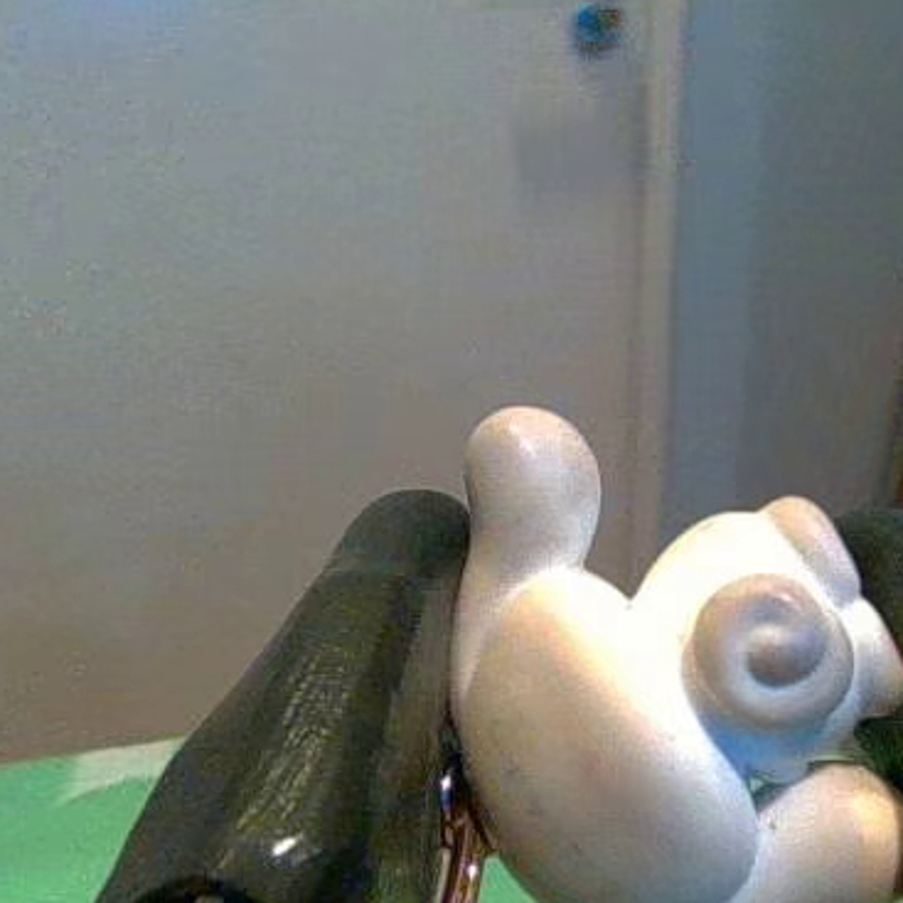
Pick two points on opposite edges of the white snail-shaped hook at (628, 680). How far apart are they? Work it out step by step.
True size ≈ 3.6 cm
Edge pixels: (450, 694), (902, 659)
Size in pixels = √((902 - 450)² + (694 - 659)²) = 453 px
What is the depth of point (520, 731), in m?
0.08
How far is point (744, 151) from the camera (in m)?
0.98
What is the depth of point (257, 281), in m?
0.85
